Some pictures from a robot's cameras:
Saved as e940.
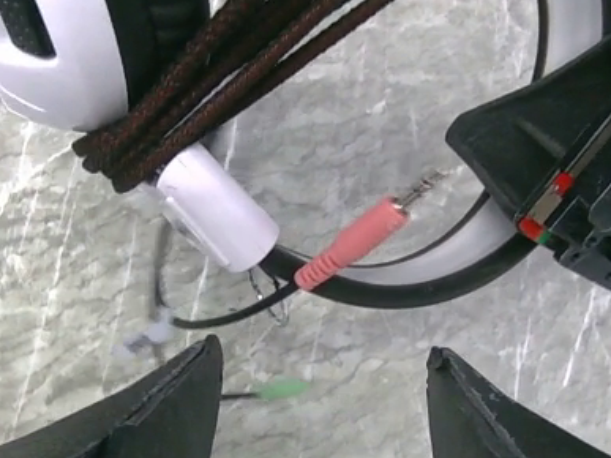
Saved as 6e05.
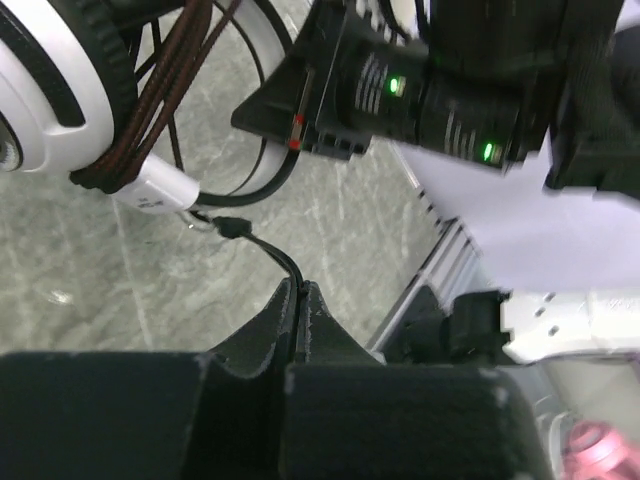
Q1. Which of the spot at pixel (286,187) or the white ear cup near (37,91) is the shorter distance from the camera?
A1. The white ear cup near (37,91)

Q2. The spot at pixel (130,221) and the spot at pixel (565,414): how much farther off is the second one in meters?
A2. 0.401 m

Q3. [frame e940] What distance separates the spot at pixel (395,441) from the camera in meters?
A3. 0.377 m

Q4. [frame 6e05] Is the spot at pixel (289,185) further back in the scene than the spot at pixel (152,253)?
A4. Yes

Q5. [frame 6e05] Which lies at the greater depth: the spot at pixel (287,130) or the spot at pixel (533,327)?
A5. The spot at pixel (533,327)

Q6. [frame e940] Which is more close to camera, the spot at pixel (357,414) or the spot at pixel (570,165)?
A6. The spot at pixel (570,165)

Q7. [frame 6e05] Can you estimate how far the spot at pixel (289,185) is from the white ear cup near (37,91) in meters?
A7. 0.341 m

